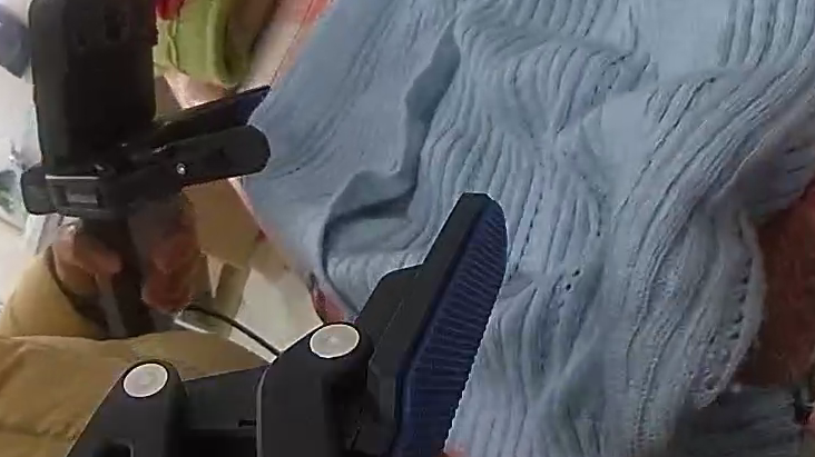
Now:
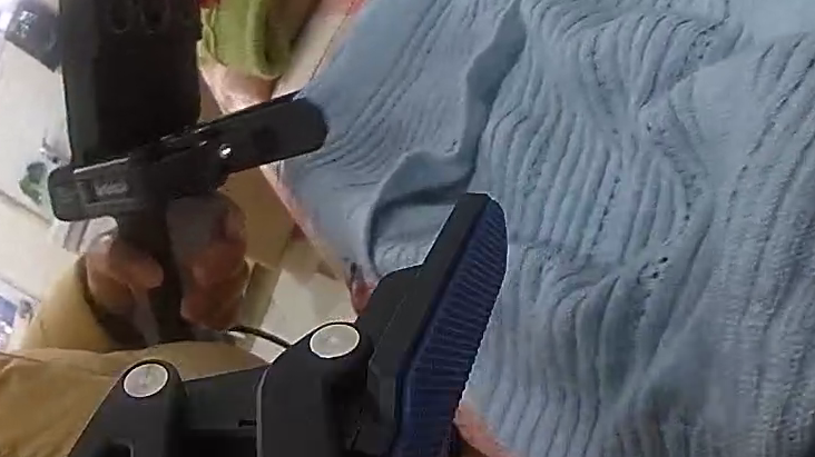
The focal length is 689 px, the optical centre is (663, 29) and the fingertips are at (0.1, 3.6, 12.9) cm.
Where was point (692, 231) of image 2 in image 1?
[600, 247]
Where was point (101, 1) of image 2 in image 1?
[69, 22]
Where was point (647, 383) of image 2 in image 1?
[562, 385]
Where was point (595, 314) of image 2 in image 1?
[517, 321]
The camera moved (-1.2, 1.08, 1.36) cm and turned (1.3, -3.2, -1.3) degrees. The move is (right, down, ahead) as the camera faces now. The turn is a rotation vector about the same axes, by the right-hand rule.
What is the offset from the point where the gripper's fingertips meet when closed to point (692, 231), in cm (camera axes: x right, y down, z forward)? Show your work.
Same point in image 1: (600, 247)
Lens distortion: small
Corrected for the turn = (600, 247) rotated by (-1.3, 3.2, 1.3) degrees = (633, 262)
Parallax in x = 633 - 692 = -59 px
Pixels from centre = 633 - 663 = -30 px
Depth = (focal length * move right - pixels from centre * move ahead) / parallax = (689 * (-1.2) - (-30) * 1.36) / (-59) = (-826.8 - (-40.8)) / (-59) = -786 / (-59) = 13.3 cm
Right of the camera = (x - centre x) * depth / focal length = (692 - 663) * 13.3 / 689 = 0.6 cm
Down from the camera = (y - centre y) * depth / focal length = (231 - 29) * 13.3 / 689 = 3.9 cm
From the fingertips = (right, down, depth) - fingertips = (0.6, 3.9, 13.3) - (0.1, 3.6, 12.9) = (0.5, 0.3, 0.4) cm
Between the fingers? yes
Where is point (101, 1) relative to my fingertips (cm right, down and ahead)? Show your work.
Same point in image 1: (69, 22)
Lens distortion: too large to triangulate
Depth by eye ~ 15.2 cm
Right of the camera ~ -16.6 cm
Down from the camera ~ -0.8 cm
From the fingertips = (right, down, depth) - fingertips = (-16.6, -0.8, 15.2) - (0.1, 3.6, 12.9) = (-16.7, -4.4, 2.3) cm
Between the fingers? no
